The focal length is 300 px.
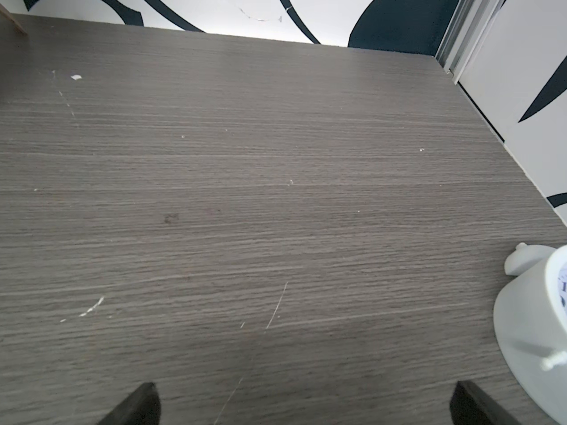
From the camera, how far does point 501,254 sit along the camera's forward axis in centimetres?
20.2

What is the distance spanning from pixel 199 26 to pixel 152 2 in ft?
0.178

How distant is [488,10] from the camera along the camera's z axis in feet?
1.240

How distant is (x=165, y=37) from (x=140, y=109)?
133 millimetres

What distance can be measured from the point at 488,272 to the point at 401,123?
16.1cm

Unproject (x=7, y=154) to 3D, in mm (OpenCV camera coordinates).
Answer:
(-181, -36, 218)

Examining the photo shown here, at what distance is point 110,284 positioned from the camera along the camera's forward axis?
0.168m

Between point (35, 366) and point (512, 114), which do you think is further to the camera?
point (512, 114)

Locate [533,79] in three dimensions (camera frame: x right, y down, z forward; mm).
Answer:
(286, -141, 324)

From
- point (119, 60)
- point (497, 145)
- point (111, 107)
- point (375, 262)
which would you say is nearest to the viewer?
point (375, 262)

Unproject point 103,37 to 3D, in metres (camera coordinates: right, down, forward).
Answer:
(-0.182, -0.168, 0.335)

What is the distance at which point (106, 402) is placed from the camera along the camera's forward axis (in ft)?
0.438

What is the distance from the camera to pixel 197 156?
0.236 metres

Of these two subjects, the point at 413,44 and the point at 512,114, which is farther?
the point at 413,44

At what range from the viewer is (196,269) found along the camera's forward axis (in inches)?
6.96

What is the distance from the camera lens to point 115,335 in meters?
0.151

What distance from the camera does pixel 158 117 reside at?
261 millimetres

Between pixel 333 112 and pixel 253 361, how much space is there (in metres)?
0.226

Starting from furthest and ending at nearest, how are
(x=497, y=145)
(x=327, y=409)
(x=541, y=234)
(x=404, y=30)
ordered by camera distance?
(x=404, y=30), (x=497, y=145), (x=541, y=234), (x=327, y=409)

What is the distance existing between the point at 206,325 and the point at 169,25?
0.379m

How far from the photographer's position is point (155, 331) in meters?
0.153

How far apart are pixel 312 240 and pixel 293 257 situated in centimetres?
1.8

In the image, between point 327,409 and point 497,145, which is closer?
point 327,409
